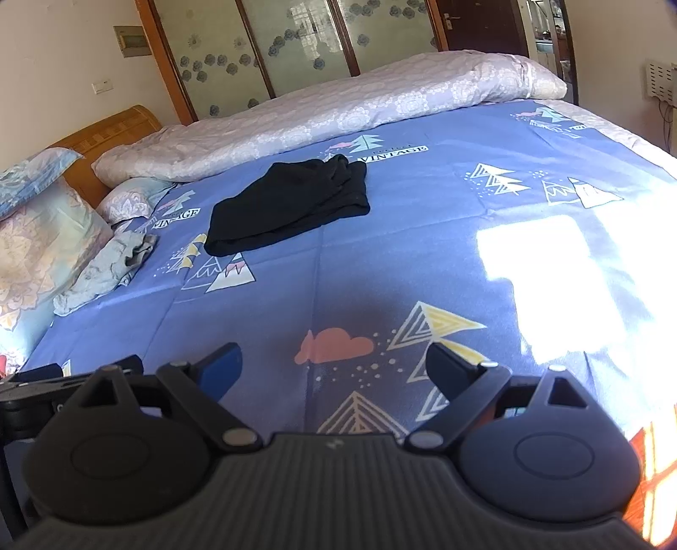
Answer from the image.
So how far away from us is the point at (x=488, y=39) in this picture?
175.9 cm.
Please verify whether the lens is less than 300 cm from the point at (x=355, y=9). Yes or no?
Yes.
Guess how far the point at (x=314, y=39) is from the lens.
178.3 cm.
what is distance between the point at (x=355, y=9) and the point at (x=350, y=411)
237.5 cm.
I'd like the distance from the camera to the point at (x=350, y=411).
23.1 cm.
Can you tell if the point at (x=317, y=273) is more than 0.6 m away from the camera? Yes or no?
No.
